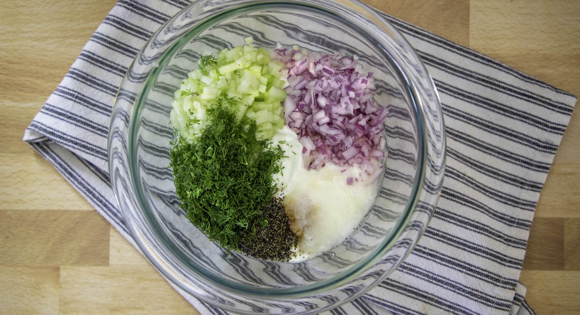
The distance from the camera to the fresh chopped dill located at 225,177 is 14.3 in.
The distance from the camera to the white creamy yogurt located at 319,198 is 14.6 in.
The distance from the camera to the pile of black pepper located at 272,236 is 14.8 in.
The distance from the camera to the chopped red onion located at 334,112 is 14.8 in.
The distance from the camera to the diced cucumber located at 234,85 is 14.4 in.
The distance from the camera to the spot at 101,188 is 16.6 in.
